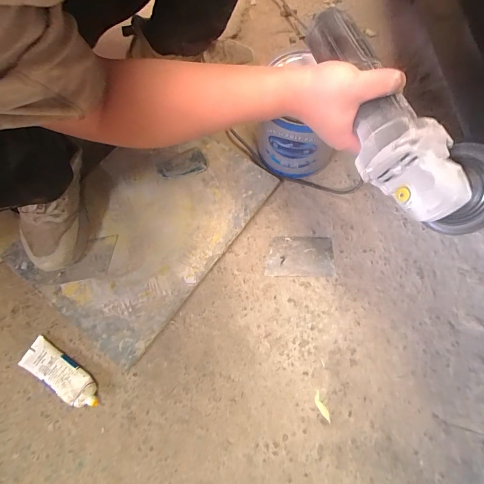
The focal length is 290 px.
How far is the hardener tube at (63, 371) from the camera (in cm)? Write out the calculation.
Edges: (28, 349), (97, 405)
Real size ≈ 14.1 cm
Size in the image = √((97 - 28)² + (405 - 349)²) = 89 px
Distance from the camera = focal length · real size / size in the image = 290 · 14.1 / 89 = 45.9 cm
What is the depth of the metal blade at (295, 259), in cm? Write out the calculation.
Edges: (266, 258), (334, 258)
Real size ≈ 12.8 cm
Size in the image = 334 - 266 = 68 px
Distance from the camera = focal length · real size / size in the image = 290 · 12.8 / 68 = 54.6 cm
